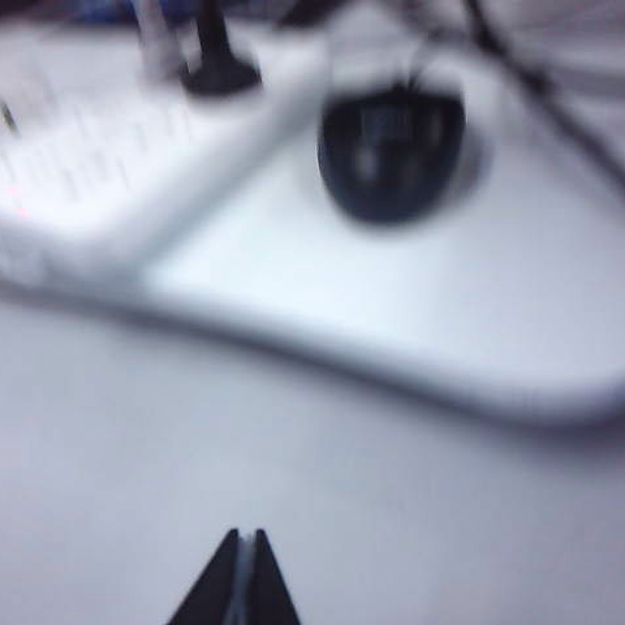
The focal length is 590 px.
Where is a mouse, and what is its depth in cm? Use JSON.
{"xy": [391, 149], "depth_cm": 22.7}
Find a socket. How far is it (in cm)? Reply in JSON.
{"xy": [124, 169], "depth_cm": 23.5}
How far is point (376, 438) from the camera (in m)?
0.226
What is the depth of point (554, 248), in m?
0.213
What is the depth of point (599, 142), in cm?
25.7
